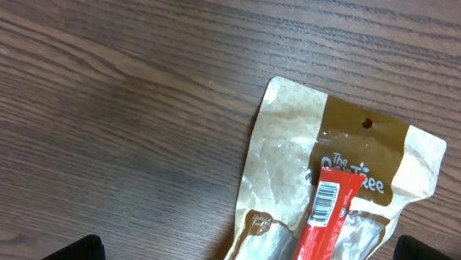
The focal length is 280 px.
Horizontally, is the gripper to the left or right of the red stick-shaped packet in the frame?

left

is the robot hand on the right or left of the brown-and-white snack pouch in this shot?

left

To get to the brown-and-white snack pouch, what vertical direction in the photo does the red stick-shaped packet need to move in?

up

